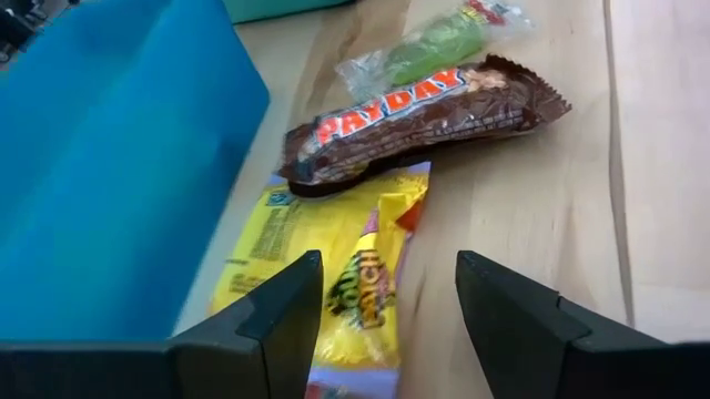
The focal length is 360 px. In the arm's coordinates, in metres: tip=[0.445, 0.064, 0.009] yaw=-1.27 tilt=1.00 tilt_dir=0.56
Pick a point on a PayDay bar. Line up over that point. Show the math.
PayDay bar: pixel (427, 105)
Where the gripper would land: (391, 265)
Error right in the picture: about 0.020 m
Error up in the picture: about 0.048 m
Picture right, in the arm's axes = (cos(yaw), sin(yaw)) = (cos(-1.27), sin(-1.27)) = (0.296, -0.955)
Picture up, in the arm's axes = (-sin(yaw), cos(yaw)) = (0.955, 0.296)
Move = error right * picture right + error up * picture up = 0.020 * (0.296, -0.955) + 0.048 * (0.955, 0.296) = (0.052, -0.005) m
Goal = tip + move = (0.445, 0.064) + (0.052, -0.005) = (0.497, 0.059) m
Distance to move = sqrt(0.052^2 + (-0.005)^2) = 0.052 m
Lined up to begin with (within 0.02 m)? 0.052 >= 0.02, so no
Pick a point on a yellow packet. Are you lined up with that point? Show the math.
Yellow packet: pixel (333, 261)
Where the gripper would land: (391, 265)
Error right in the picture: about -0.019 m
Error up in the picture: about 0.004 m
Picture right, in the arm's axes = (cos(yaw), sin(yaw)) = (cos(-1.27), sin(-1.27)) = (0.296, -0.955)
Picture up, in the arm's axes = (-sin(yaw), cos(yaw)) = (0.955, 0.296)
Move = error right * picture right + error up * picture up = -0.019 * (0.296, -0.955) + 0.004 * (0.955, 0.296) = (-0.002, 0.019) m
Goal = tip + move = (0.445, 0.064) + (-0.002, 0.019) = (0.443, 0.083) m
Distance to move = sqrt((-0.002)^2 + 0.019^2) = 0.019 m
Lined up (within 0.02 m)? 0.019 < 0.02, so yes
